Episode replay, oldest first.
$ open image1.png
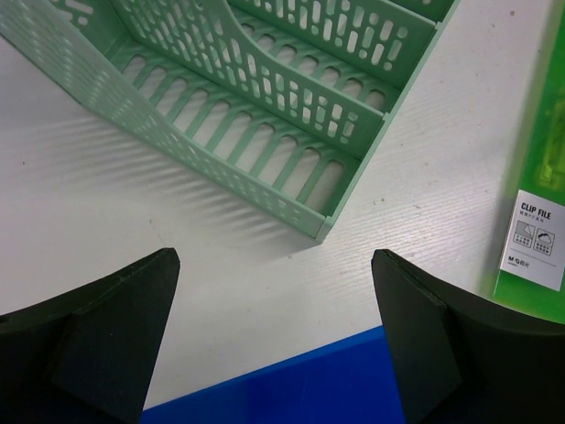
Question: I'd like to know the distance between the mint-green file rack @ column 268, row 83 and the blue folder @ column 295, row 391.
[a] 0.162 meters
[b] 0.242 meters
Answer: b

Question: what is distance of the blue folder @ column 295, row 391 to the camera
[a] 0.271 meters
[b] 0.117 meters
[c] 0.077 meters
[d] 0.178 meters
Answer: a

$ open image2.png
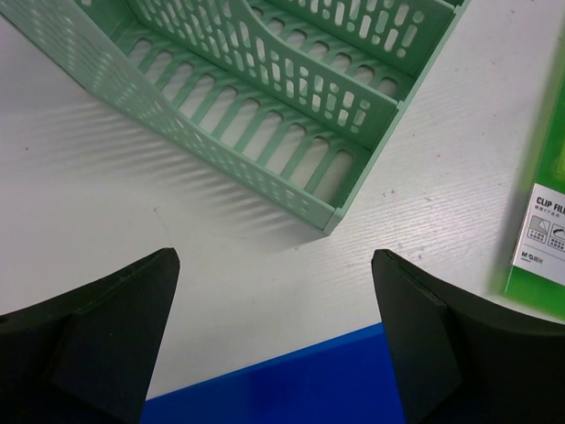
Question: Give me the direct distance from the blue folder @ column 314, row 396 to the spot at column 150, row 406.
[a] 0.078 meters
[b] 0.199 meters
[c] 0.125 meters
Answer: c

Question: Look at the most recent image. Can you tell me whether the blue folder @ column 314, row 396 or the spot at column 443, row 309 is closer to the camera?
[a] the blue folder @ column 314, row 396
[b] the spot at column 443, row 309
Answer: b

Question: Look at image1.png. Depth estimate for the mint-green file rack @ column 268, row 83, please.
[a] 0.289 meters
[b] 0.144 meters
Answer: a

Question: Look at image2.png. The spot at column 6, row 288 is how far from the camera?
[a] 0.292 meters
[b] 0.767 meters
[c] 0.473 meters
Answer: a

